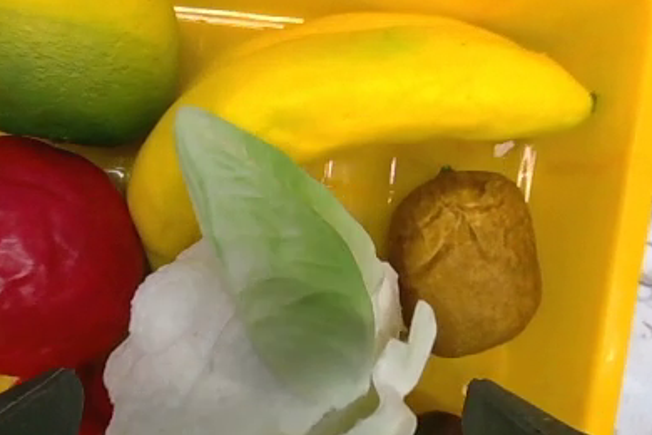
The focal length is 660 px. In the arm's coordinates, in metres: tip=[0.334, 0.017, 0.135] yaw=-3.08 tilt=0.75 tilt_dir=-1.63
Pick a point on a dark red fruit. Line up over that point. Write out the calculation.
Dark red fruit: pixel (24, 255)
Where the gripper would land: (259, 373)
Error right in the picture ≈ -0.064 m
Error up in the picture ≈ 0.031 m
Picture right, in the arm's axes = (cos(yaw), sin(yaw)) = (cos(-3.08), sin(-3.08)) = (-0.998, -0.062)
Picture up, in the arm's axes = (-sin(yaw), cos(yaw)) = (0.062, -0.998)
Move = error right × picture right + error up × picture up = -0.064 × (-0.998, -0.062) + 0.031 × (0.062, -0.998) = (0.066, -0.027) m
New position = tip + move = (0.334, 0.017) + (0.066, -0.027) = (0.400, -0.010) m
Length of the move = √(0.066² + (-0.027)²) = 0.071 m
Lined up before moving (within 0.02 m)? 0.071 ≥ 0.02, so no
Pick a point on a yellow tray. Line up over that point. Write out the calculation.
Yellow tray: pixel (599, 7)
Where the gripper would land: (259, 373)
Error right in the picture ≈ 0.109 m
Error up in the picture ≈ 0.106 m
Picture right, in the arm's axes = (cos(yaw), sin(yaw)) = (cos(-3.08), sin(-3.08)) = (-0.998, -0.062)
Picture up, in the arm's axes = (-sin(yaw), cos(yaw)) = (0.062, -0.998)
Move = error right × picture right + error up × picture up = 0.109 × (-0.998, -0.062) + 0.106 × (0.062, -0.998) = (-0.102, -0.113) m
New position = tip + move = (0.334, 0.017) + (-0.102, -0.113) = (0.232, -0.096) m
Length of the move = √((-0.102)² + (-0.113)²) = 0.152 m
Lined up before moving (within 0.02 m)? 0.152 ≥ 0.02, so no
